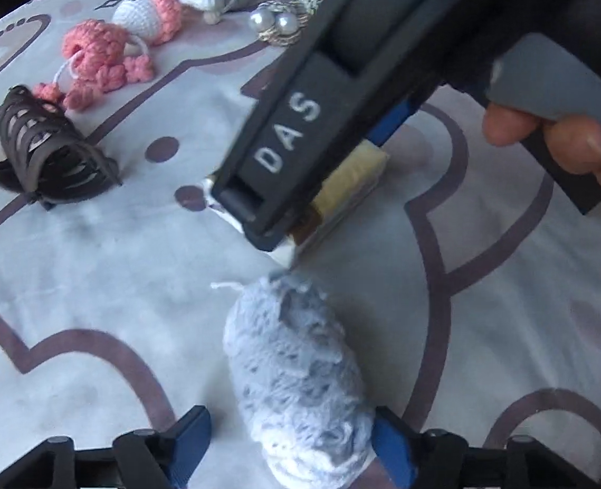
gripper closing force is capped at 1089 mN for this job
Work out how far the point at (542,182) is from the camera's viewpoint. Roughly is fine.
Approximately 23 centimeters.
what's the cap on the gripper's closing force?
1089 mN
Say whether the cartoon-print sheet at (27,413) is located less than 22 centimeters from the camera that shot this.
Yes.
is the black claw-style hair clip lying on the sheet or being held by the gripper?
lying on the sheet
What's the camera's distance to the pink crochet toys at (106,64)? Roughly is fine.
Approximately 23 centimeters.
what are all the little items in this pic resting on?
a patterned sheet
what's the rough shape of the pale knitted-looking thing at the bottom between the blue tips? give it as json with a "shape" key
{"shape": "oval"}
